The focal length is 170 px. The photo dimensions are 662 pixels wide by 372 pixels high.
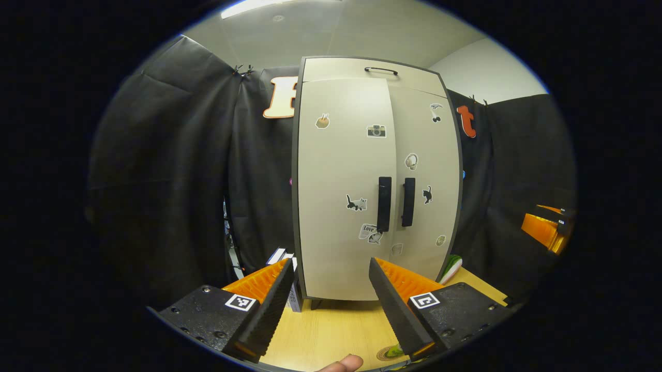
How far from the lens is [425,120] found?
1.247 ft

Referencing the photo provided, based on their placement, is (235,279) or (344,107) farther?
(235,279)

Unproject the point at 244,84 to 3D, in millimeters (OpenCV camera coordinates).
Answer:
(-503, -694, 685)

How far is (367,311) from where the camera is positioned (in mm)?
520

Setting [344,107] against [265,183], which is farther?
[265,183]

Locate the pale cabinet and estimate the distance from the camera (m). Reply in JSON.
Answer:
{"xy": [341, 207], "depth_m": 0.409}

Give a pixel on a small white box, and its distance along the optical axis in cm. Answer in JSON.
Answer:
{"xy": [295, 297], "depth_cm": 47.2}

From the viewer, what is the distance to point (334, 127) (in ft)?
1.293

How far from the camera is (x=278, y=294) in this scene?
89 mm

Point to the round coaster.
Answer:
(384, 353)

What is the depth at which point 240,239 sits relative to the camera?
75.8 centimetres

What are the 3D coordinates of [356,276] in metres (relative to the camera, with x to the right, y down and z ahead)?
(0.075, 0.293, 0.423)

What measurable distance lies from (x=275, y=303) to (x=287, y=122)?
0.804 m

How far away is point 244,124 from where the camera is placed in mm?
706

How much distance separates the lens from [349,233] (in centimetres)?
41.3

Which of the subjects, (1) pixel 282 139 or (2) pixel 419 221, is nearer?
(2) pixel 419 221

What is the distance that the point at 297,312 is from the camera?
19.38 inches

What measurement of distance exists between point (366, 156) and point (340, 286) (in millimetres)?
440

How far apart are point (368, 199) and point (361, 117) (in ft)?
0.776

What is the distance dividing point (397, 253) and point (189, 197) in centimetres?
76.2
